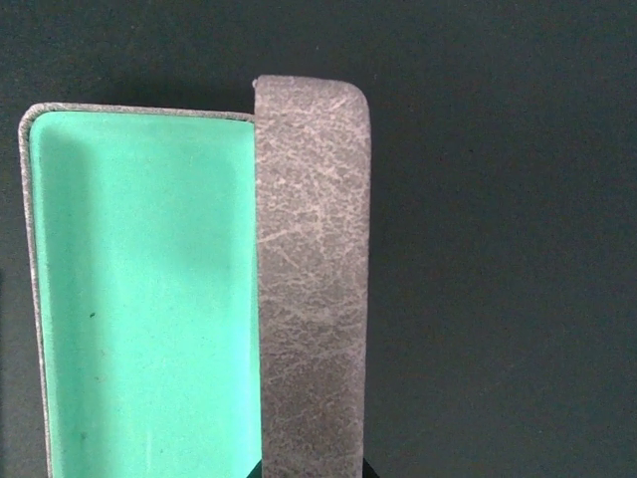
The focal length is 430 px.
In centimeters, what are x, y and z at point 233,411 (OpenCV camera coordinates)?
(-2.9, 6.0, 14.7)

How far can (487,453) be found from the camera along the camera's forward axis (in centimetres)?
19.4

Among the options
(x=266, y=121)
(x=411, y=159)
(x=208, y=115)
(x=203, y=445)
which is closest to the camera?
(x=266, y=121)

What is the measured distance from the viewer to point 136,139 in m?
0.12

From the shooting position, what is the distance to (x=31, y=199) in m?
0.11

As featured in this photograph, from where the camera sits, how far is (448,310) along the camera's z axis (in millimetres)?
180

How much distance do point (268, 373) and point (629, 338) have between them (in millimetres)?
215

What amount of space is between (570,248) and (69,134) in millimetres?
201

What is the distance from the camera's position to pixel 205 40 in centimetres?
14.1

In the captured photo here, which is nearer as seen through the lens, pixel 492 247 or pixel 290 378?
pixel 290 378

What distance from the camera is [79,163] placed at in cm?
11.6

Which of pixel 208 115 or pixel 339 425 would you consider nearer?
pixel 339 425

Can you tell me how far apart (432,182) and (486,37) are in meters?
0.06

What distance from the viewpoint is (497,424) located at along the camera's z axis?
0.19 meters

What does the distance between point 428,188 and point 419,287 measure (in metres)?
0.04

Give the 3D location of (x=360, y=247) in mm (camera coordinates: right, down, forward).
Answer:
(7, 1, 73)

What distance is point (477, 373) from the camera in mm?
188

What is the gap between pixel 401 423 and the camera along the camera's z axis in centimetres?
17.8

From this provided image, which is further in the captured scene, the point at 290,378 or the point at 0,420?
the point at 0,420

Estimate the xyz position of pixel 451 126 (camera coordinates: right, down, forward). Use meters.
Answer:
(0.052, -0.044, 0.172)

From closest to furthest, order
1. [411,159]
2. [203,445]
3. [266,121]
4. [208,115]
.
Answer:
[266,121] < [208,115] < [203,445] < [411,159]

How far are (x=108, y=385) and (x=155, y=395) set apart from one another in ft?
0.05
